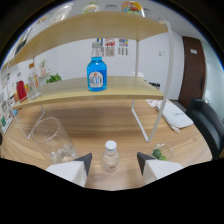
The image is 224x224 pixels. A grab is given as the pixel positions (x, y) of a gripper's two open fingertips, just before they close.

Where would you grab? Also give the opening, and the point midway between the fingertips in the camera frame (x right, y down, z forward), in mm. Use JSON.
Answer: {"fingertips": [[96, 153], [122, 158]], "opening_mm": 50, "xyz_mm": [-5, 80, 145]}

